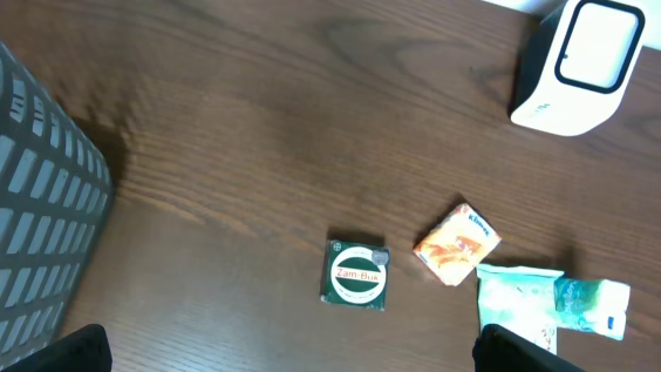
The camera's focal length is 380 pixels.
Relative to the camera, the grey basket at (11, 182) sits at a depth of 8.3 inches.
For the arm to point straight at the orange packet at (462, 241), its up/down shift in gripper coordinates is 5.0 inches down.
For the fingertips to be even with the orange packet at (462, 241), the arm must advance 10.5 inches.
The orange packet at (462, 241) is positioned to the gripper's right.
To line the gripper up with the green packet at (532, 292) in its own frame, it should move 9.9 inches right and 6.8 inches down.
